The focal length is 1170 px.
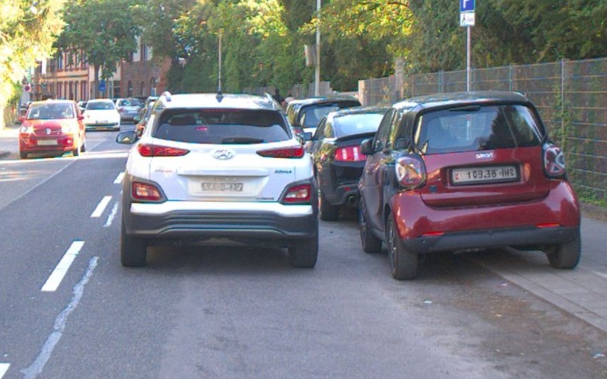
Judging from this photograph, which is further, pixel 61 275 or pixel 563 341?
pixel 61 275

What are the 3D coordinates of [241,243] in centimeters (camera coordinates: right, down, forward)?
(-57, 47, 1079)

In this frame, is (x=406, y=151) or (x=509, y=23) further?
(x=509, y=23)

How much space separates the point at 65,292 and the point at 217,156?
1729mm

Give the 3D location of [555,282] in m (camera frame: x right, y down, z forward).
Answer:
(2.02, 0.71, 9.79)

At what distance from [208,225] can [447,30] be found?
605 inches

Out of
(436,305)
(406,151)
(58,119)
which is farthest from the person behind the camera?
(58,119)

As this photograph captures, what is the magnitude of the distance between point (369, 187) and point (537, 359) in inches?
188

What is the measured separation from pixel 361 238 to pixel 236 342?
6101 mm

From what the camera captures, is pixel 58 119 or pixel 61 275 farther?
pixel 58 119

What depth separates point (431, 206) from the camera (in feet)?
33.7

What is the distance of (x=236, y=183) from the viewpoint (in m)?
9.95

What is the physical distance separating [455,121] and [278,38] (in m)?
43.7

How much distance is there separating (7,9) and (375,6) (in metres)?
20.6

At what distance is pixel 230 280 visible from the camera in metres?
9.86

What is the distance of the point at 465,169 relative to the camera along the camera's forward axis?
33.9 ft

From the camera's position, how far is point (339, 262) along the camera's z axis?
1127 cm

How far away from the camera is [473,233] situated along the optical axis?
1029cm

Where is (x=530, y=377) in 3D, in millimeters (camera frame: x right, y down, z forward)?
(1268, 1001, 6853)

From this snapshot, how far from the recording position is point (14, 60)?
4992 cm

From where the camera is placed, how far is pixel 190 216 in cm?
991

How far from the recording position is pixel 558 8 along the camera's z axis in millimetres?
18485

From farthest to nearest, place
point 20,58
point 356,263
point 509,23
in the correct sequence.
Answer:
point 20,58 → point 509,23 → point 356,263
